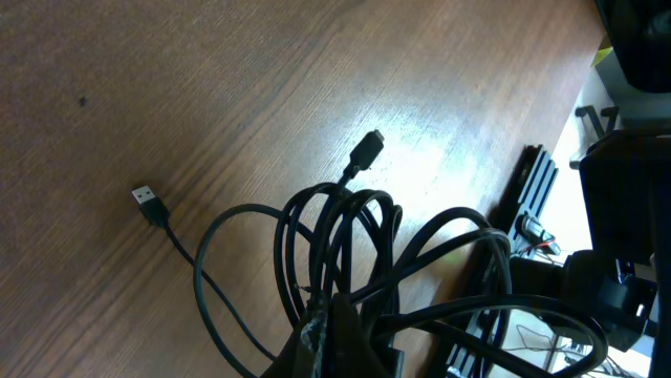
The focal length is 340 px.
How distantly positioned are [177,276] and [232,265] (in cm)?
4.2

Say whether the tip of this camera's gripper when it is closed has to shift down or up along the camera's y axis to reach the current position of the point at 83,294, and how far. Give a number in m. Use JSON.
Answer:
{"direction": "down", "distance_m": 0.039}

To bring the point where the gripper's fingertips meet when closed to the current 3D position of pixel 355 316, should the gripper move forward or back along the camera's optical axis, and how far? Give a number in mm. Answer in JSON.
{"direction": "back", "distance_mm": 17}

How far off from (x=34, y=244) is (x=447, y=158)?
391mm

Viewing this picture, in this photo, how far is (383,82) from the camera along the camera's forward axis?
1.185ft

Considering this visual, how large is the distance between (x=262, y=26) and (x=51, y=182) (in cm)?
19.8

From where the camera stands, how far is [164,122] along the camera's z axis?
25.7 centimetres

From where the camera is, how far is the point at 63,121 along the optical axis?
22.6 cm

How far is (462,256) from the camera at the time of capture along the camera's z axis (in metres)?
0.432

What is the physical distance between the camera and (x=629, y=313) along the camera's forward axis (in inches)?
11.65

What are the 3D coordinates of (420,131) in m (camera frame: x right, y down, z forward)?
(0.097, -0.066, 0.390)

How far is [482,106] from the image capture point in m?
0.446

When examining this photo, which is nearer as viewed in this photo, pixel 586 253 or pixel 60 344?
pixel 60 344

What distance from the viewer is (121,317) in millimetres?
245

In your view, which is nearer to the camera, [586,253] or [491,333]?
[586,253]

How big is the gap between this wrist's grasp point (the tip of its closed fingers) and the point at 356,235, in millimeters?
253

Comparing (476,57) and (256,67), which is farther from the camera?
(476,57)

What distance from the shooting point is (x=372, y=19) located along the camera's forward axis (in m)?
0.353

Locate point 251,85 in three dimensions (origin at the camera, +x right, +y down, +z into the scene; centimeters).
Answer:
(-7.3, -8.9, 29.0)

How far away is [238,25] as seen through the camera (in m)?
0.284

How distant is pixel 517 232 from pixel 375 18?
32.2 centimetres

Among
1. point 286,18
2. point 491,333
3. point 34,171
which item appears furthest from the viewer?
point 491,333

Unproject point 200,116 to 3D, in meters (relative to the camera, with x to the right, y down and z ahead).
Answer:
(-0.108, -0.059, 0.270)

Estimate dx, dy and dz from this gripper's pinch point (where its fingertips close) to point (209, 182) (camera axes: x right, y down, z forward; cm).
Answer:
(-10.2, -4.0, 17.9)

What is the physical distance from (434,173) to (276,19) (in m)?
0.238

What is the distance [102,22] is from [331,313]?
270 mm

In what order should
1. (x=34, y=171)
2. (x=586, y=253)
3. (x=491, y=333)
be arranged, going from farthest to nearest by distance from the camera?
(x=491, y=333)
(x=586, y=253)
(x=34, y=171)
